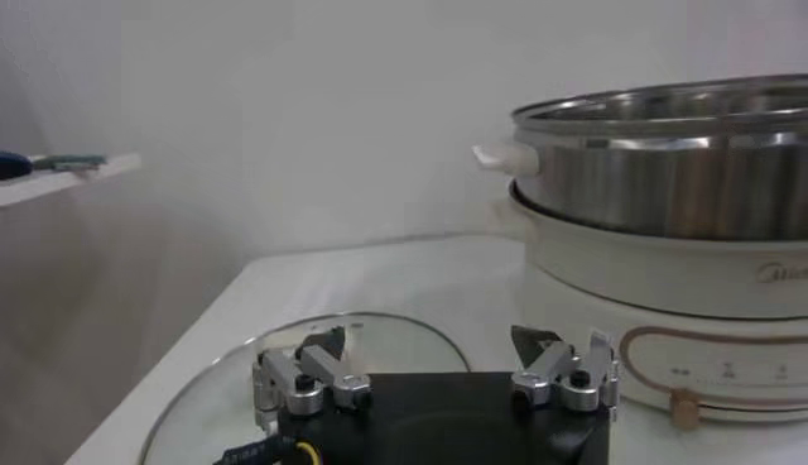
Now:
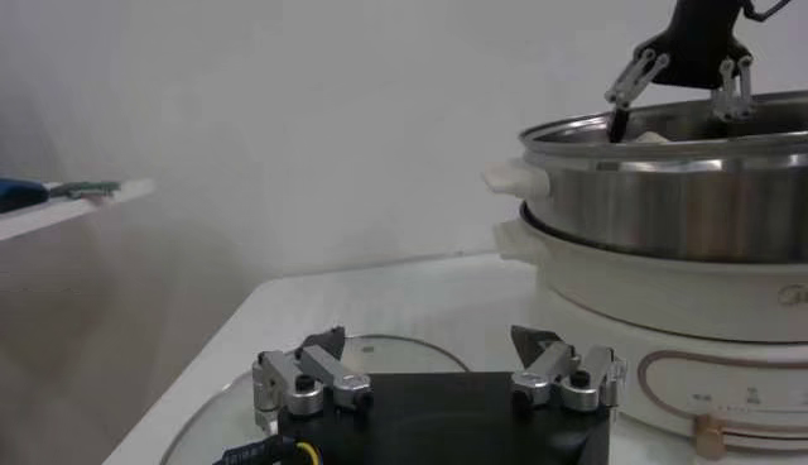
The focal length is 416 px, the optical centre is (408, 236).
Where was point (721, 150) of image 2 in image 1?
[708, 128]
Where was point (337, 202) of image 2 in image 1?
[328, 181]
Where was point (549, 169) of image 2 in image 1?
[539, 147]
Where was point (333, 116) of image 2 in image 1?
[324, 93]
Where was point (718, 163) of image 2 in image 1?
[705, 141]
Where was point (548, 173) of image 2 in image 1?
[538, 151]
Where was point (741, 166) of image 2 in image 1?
[728, 144]
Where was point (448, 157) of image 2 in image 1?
[440, 136]
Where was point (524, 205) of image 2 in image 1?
[514, 183]
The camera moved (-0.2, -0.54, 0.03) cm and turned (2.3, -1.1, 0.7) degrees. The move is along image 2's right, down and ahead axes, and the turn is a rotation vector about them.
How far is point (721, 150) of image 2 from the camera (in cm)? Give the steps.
In image 1: (708, 128)
Lens distortion: small
Corrected for the turn = (708, 128) rotated by (-2.3, 1.1, -0.7) degrees = (716, 141)
Disparity in y = 141 - 150 = -9 px, too small to triangulate
Estimated depth ≈ 22.4 cm
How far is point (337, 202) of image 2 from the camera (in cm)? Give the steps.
In image 1: (328, 181)
Lens distortion: small
Corrected for the turn = (328, 181) rotated by (-2.3, 1.1, -0.7) degrees = (336, 199)
Disparity in y = 199 - 202 = -3 px, too small to triangulate
Estimated depth ≈ 69.6 cm
